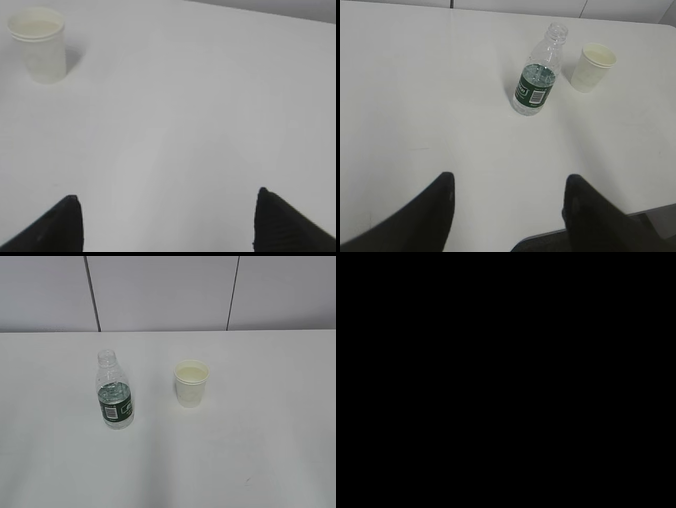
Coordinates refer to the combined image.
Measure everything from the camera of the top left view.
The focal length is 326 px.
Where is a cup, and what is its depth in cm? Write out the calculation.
Position in the image: (37, 44)
Opposite edges: (22, 54), (63, 34)
Size in pixels = sqrt((63 - 22)**2 + (54 - 34)**2) = 46 px
Real size ~ 6.0 cm
Depth = focal length * real size / size in pixels = 326 * 6.0 / 46 = 42.5 cm
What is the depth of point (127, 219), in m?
0.360
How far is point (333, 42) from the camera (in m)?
0.612
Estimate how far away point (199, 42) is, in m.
0.574
